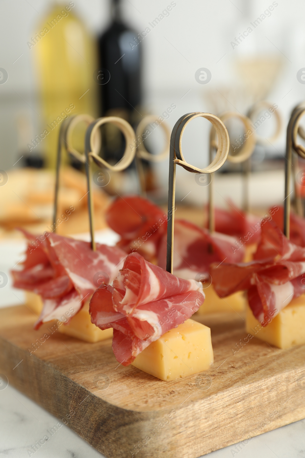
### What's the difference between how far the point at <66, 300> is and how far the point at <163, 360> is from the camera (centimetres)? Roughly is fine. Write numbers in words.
four centimetres

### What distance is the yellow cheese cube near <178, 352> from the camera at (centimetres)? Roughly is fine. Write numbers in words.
twenty-five centimetres

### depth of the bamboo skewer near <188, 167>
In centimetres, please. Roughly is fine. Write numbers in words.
twenty-four centimetres

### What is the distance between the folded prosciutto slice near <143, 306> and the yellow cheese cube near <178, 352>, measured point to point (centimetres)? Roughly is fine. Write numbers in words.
two centimetres

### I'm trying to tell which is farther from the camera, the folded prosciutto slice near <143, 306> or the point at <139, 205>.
the point at <139, 205>

